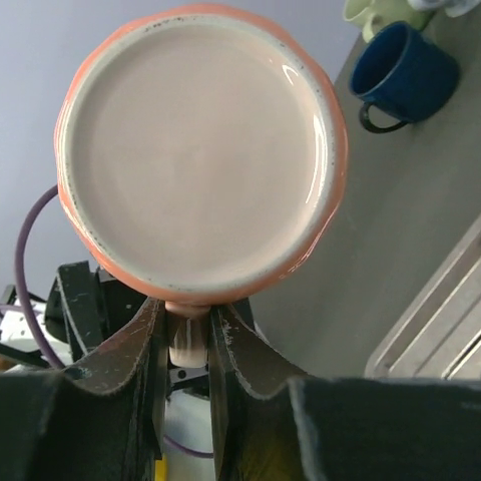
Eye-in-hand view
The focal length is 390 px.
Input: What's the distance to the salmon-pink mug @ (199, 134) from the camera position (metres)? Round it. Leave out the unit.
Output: 0.10
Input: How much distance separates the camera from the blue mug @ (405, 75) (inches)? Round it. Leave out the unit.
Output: 17
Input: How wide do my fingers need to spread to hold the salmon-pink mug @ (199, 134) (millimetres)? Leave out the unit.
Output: 74
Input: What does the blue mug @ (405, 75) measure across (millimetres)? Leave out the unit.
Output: 115
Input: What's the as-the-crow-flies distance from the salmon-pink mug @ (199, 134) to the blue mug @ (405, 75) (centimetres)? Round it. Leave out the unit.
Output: 42
